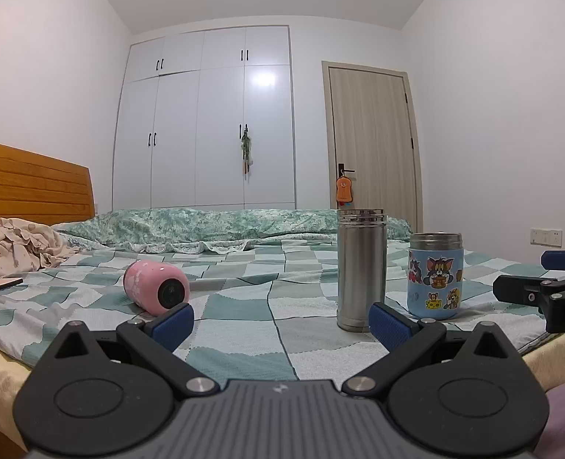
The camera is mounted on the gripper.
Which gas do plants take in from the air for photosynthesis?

Plants take in carbon dioxide for photosynthesis.

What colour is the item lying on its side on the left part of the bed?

It is pink.

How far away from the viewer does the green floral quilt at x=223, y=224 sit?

Close to 1.21 metres.

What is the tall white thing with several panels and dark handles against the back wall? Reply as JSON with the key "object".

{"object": "wardrobe"}

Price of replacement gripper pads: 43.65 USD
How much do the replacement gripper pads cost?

43.65 USD

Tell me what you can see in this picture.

I see a bed with a green and white checked sheet holding a tall metal cup, a blue cartoon-printed cup and a pink cylindrical item, with a white wardrobe and a wooden door behind it and my black gripper in front.

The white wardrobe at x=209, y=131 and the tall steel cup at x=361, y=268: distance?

roughly 2.30 metres

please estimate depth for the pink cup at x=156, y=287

It's 0.35 metres away.

